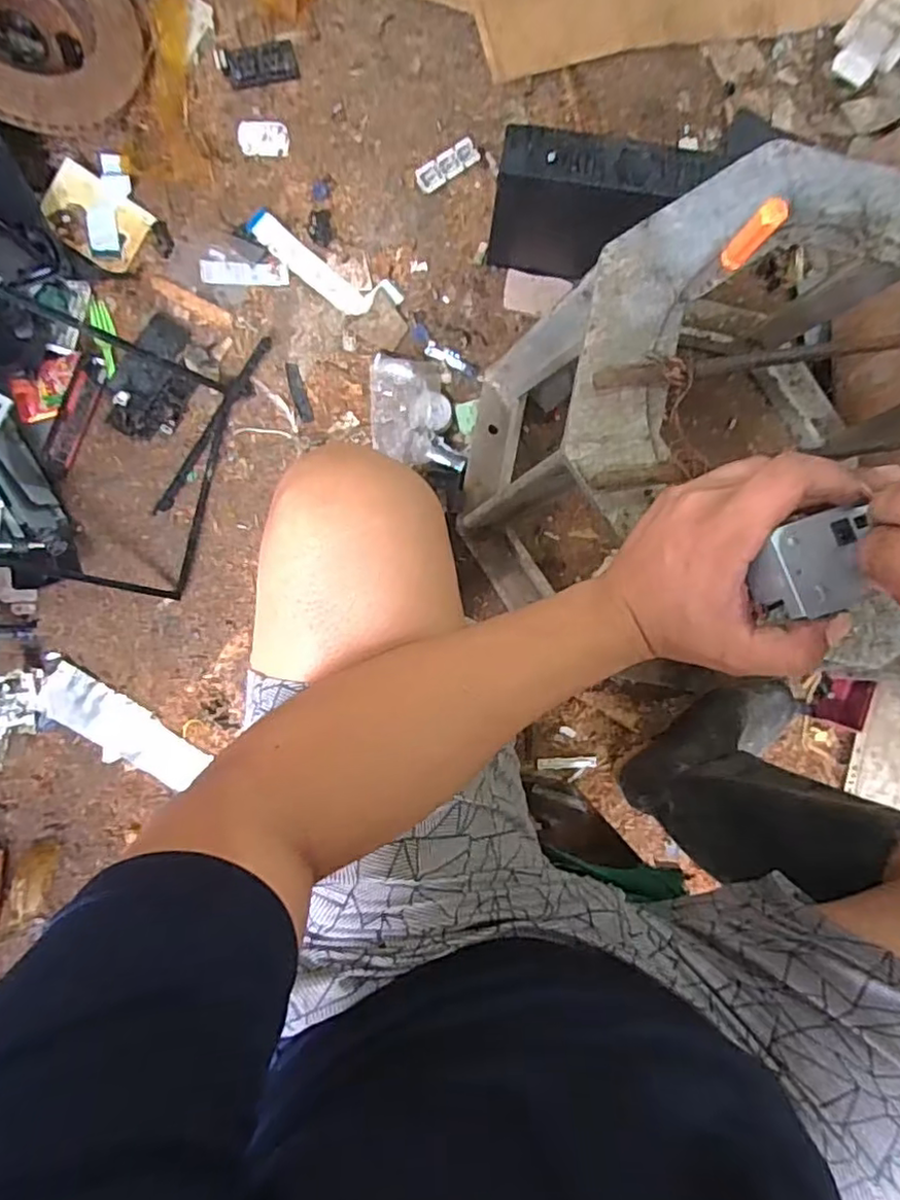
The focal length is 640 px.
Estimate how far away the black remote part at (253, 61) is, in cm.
81.3
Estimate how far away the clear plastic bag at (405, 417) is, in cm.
82.9
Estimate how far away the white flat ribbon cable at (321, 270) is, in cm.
82.7
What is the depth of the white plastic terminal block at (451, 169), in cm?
85.1
